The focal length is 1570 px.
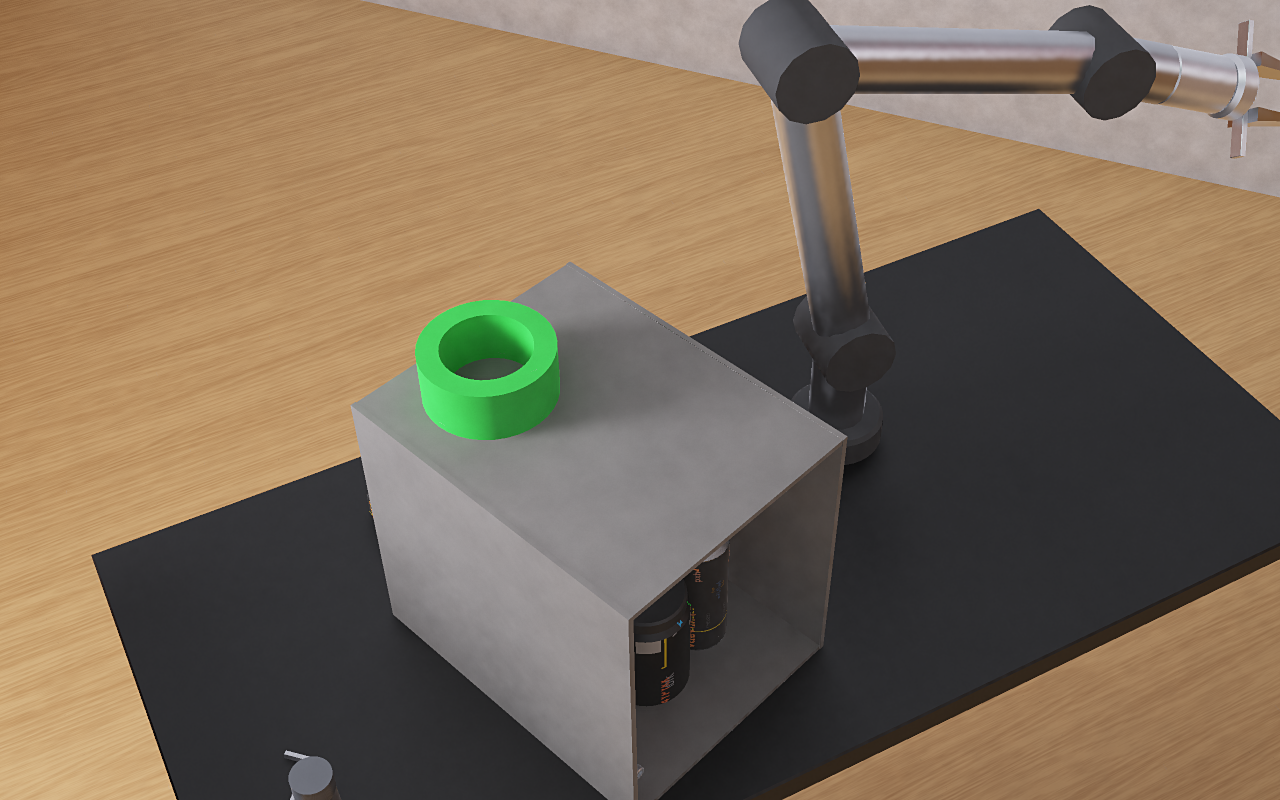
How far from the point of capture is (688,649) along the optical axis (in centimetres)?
135.8

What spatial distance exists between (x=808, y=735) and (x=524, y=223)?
2118 millimetres

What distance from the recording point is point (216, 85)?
12.198 ft

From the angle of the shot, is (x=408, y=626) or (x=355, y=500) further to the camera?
(x=355, y=500)

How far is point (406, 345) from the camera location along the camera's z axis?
306.7cm

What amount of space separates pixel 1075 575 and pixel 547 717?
20.69 inches

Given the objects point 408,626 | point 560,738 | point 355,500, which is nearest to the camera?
point 560,738

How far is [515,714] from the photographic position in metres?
1.369

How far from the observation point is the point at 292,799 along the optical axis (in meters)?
1.316

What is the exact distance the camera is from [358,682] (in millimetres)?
1406

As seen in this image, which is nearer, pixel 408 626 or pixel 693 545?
pixel 693 545

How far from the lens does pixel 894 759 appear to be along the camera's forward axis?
2.395m

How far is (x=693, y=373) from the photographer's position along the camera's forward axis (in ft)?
4.221

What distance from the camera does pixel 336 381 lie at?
299.8cm

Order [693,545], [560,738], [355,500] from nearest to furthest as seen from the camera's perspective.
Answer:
[693,545]
[560,738]
[355,500]

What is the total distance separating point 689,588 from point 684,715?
11.4cm

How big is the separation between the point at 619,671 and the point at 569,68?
2.773m

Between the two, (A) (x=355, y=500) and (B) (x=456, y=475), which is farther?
(A) (x=355, y=500)

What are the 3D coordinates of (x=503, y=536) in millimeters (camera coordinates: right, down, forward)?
(-103, 103, 1186)

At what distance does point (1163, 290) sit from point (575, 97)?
1.394 meters

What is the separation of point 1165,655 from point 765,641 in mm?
1334

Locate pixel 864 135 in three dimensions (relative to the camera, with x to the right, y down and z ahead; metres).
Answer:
(0.507, -0.597, 3.541)

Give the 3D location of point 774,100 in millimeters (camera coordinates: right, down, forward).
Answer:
(107, -239, 1252)
